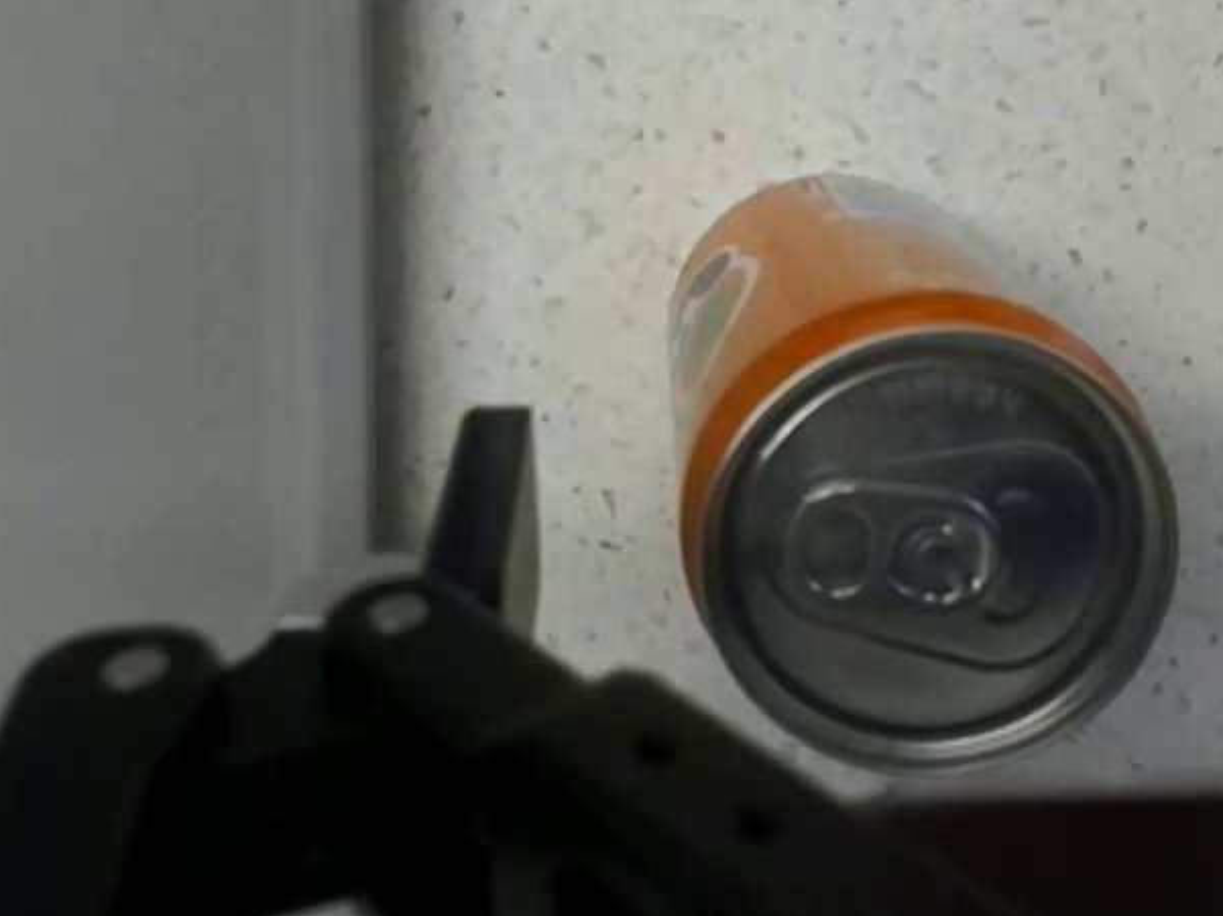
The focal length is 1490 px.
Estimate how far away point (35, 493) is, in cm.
27.1
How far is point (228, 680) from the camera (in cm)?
11.3
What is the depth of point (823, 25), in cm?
25.7
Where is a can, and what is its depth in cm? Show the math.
Pixel: (928, 503)
Edges: (680, 484), (1158, 455)
Apparent size = √((1158 - 680)² + (484 - 455)²) = 479 px
Physical size ≈ 5.6 cm
Depth = focal length × physical size / apparent size = 1490 × 5.6 / 479 = 17.4 cm
